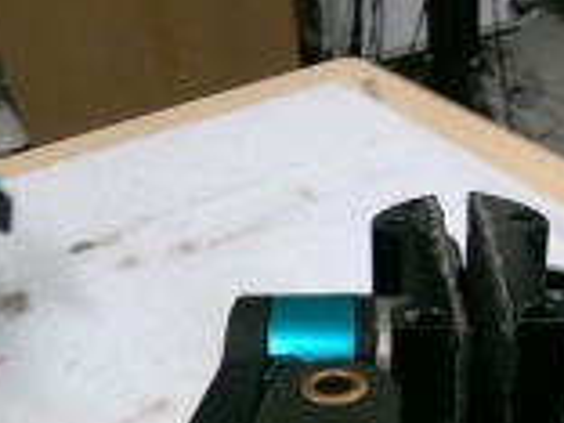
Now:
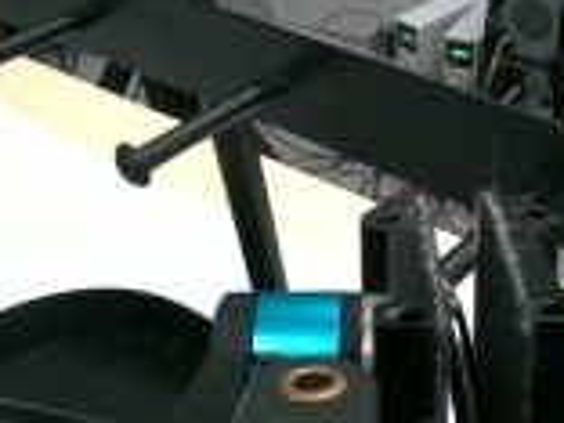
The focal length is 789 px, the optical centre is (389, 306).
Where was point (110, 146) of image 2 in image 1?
[499, 164]
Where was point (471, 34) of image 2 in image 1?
out of view
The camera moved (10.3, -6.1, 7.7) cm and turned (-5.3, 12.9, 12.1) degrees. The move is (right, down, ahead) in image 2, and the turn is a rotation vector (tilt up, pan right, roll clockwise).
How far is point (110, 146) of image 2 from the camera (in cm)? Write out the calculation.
Same point in image 1: (499, 164)
Lens distortion: small
With the camera's turn undone = (499, 164) rotated by (5.3, -12.9, -12.1) degrees = (281, 86)
Shift in x = 281 − 110 = 171 px
Pixels from centre = 281 − 389 = -108 px
Depth = (focal length × move right − pixels from centre × move ahead) / shift = (789 × 10.3 − (-108) × 7.7) / 171 = (8126.7 − (-831.6)) / 171 = 8958.3 / 171 = 52.4 cm
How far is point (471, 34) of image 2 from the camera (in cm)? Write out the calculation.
Same point in image 1: out of view, so can't triangulate
Estimated depth ≈ 168.2 cm
